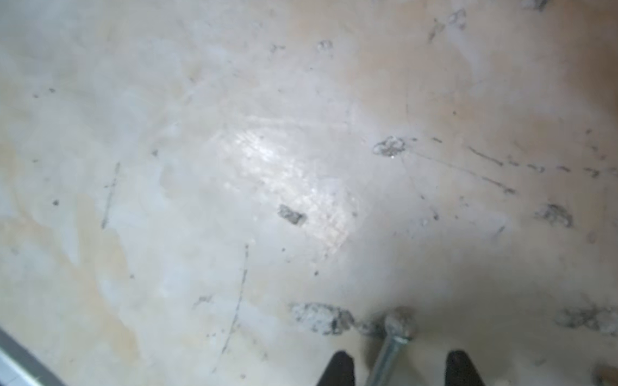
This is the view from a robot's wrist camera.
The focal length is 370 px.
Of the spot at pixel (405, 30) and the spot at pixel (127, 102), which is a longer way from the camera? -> the spot at pixel (127, 102)
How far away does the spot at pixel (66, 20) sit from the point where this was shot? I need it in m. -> 0.116 m
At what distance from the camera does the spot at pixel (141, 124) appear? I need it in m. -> 0.115 m
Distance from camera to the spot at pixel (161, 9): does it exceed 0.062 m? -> yes
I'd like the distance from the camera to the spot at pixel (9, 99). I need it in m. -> 0.125 m
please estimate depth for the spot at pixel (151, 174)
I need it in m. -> 0.117 m
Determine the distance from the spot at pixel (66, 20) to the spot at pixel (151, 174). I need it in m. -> 0.046 m
